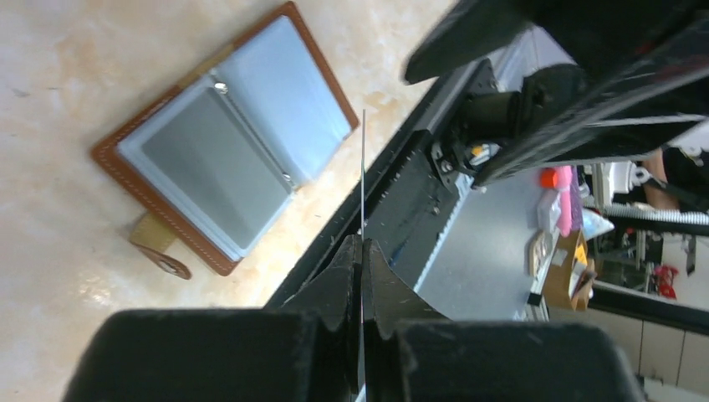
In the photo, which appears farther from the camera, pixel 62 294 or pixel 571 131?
pixel 62 294

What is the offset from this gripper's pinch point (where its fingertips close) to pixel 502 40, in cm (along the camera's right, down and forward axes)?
(5.9, -8.7, 0.1)

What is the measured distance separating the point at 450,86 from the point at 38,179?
1.285ft

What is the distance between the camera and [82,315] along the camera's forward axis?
176mm

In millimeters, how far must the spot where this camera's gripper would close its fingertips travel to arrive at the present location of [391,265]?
222

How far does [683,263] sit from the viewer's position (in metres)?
4.362

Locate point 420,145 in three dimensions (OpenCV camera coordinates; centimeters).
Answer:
(6.6, -6.0, 39.2)

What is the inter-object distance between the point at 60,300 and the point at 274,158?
13.4cm

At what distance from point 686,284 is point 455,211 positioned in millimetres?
5419

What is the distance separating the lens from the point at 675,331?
3.436m

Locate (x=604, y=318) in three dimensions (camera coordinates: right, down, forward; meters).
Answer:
(2.630, 1.263, 3.844)

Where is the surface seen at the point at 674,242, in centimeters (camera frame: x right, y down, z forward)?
(400.6, 52.7, 455.6)

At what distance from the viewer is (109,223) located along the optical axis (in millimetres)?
181

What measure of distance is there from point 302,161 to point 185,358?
0.761 feet

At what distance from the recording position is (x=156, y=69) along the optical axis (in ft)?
0.627

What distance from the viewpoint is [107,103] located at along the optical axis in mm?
176

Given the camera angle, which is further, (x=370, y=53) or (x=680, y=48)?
(x=370, y=53)

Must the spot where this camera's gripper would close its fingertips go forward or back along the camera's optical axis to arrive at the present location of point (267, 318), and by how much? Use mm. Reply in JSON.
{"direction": "back", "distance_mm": 116}

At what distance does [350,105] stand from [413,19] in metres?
0.144

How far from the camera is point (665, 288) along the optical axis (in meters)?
4.512

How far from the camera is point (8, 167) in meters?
0.152

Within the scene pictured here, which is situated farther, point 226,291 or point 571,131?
point 226,291

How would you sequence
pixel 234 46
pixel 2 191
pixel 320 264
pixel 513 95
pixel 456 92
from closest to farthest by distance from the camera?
pixel 2 191, pixel 234 46, pixel 320 264, pixel 513 95, pixel 456 92

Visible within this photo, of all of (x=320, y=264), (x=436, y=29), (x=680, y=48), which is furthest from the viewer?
(x=320, y=264)

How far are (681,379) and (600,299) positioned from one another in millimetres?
1001

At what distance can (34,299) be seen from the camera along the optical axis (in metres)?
0.162

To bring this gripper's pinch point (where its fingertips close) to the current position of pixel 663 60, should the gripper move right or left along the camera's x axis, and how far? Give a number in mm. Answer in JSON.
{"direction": "right", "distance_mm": 82}
